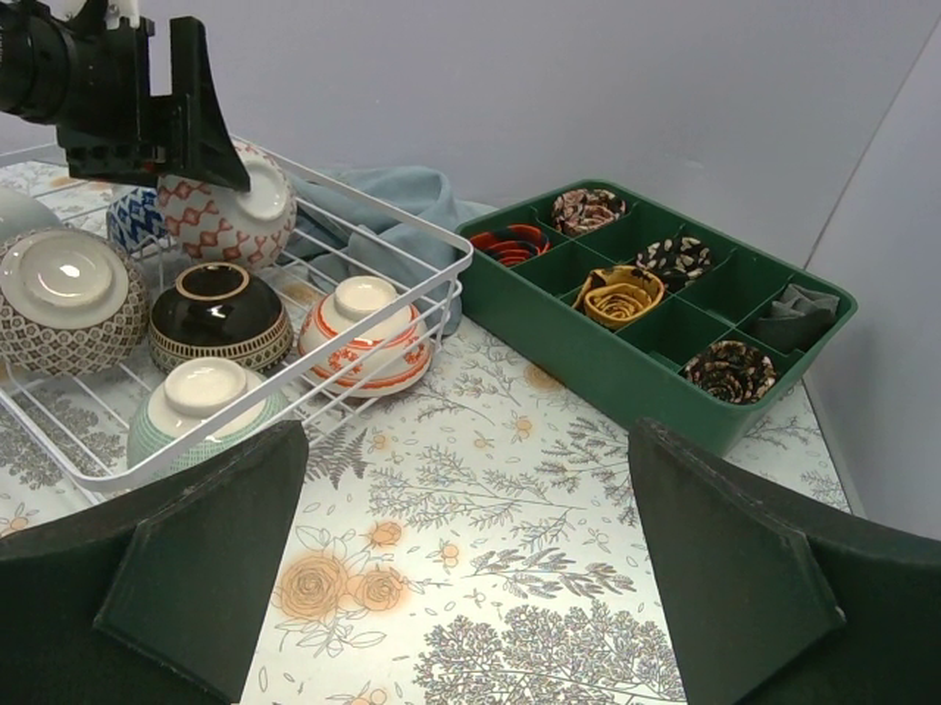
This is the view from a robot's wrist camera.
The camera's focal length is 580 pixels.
In the gripper's forward direction, the gap from the tips to the rack at pixel <112, 392> measures 191 millimeters.
Compared with the fingertips, the rack at pixel <112, 392> sits off to the side by 287 millimeters left.
